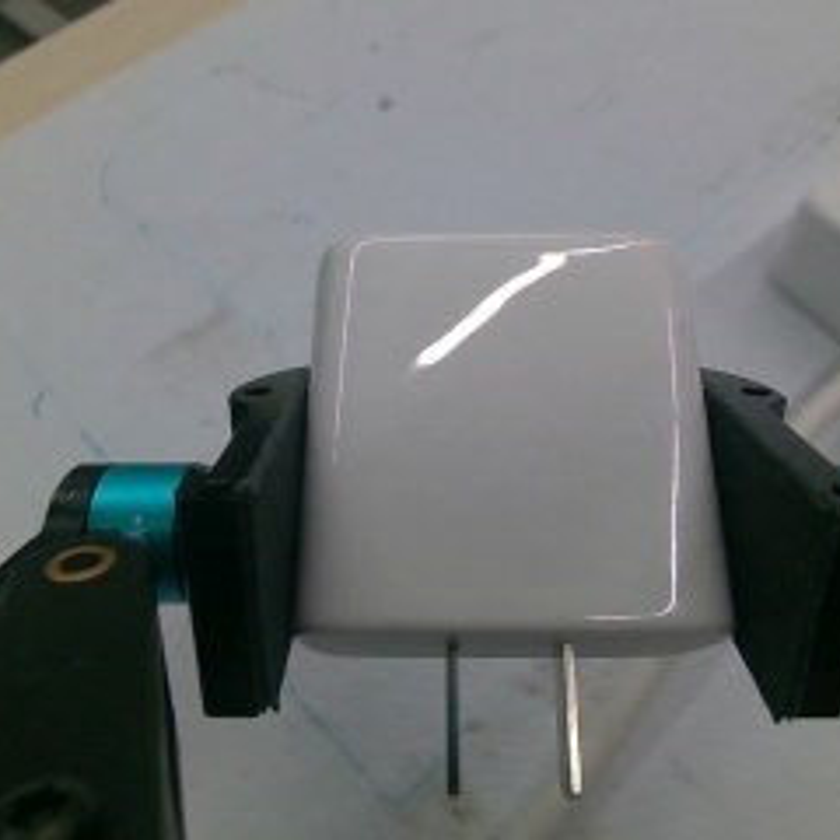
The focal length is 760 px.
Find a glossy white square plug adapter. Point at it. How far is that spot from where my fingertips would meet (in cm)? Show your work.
Where the fingertips would meet: pixel (495, 470), depth ≈ 11.4 cm
Glossy white square plug adapter: pixel (516, 512), depth ≈ 9.0 cm
Ahead = object depth - fingertip depth = 9.0 - 11.4 = -2.4 cm
Right of the fingertips ≈ 0.1 cm
Down from the fingertips ≈ 0.3 cm
Straight-line distance = √(ahead² + right² + down²) = √((-2.4)² + 0.1² + 0.3²) = 2.4 cm
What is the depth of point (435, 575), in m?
0.088
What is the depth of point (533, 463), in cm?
9.2
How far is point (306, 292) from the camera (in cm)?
22.3
